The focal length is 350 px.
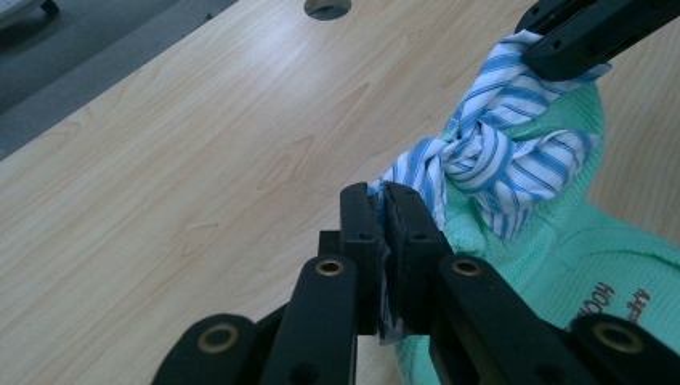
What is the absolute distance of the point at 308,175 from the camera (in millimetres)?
260

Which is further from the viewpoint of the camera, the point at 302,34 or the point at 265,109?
the point at 302,34

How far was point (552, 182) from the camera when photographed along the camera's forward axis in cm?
13.4

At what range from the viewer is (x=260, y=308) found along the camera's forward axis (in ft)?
0.711

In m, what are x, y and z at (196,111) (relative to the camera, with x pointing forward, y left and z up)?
(0.296, 0.123, 0.069)

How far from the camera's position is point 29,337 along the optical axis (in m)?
0.217

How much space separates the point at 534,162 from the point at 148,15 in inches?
58.48

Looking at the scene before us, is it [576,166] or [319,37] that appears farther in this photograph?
[319,37]

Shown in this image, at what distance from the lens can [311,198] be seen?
251mm

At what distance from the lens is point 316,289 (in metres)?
0.065

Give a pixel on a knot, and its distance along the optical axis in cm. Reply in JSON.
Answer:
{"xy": [472, 153], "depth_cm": 11.0}

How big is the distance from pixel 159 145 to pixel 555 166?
27.6cm

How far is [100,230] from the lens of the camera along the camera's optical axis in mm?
250

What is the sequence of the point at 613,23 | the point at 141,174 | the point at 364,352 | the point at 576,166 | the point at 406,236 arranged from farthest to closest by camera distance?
the point at 141,174 → the point at 364,352 → the point at 576,166 → the point at 613,23 → the point at 406,236

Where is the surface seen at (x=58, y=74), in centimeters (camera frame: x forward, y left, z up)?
(112.4, 91.7, 38.5)

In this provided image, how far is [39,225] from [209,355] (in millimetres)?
285

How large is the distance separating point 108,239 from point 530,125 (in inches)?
10.64

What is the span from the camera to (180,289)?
226 mm
